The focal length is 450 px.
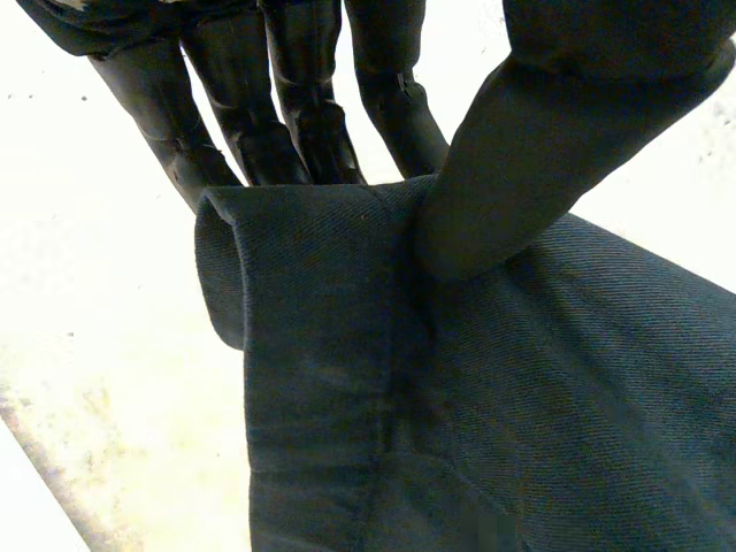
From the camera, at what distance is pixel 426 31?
0.722 m

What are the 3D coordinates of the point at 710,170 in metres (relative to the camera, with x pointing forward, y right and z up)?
(0.839, 0.640, 0.205)

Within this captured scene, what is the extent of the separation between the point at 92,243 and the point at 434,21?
61.9cm

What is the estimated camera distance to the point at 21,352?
59.6 centimetres

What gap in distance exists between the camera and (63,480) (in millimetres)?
607

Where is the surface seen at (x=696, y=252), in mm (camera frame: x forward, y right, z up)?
(832, 609, 51)

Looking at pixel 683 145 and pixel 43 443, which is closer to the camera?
pixel 43 443

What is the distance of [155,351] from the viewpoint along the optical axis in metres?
0.633

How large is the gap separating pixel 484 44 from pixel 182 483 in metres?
0.829

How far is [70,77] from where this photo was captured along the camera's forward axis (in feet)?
2.005

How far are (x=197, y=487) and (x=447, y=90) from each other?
717mm

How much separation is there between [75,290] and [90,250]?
0.191 feet

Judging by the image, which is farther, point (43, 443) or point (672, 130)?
point (672, 130)

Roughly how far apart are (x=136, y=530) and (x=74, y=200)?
46.6cm

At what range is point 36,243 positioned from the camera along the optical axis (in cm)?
60.1

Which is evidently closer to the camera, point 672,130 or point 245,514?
point 245,514

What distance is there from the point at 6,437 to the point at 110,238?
0.288 meters

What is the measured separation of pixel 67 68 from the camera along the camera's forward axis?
61.0 cm

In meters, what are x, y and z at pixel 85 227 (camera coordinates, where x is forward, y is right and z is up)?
(0.614, -0.388, 0.072)

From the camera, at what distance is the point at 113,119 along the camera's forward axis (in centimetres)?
62.2

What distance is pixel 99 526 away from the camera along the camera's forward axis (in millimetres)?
616
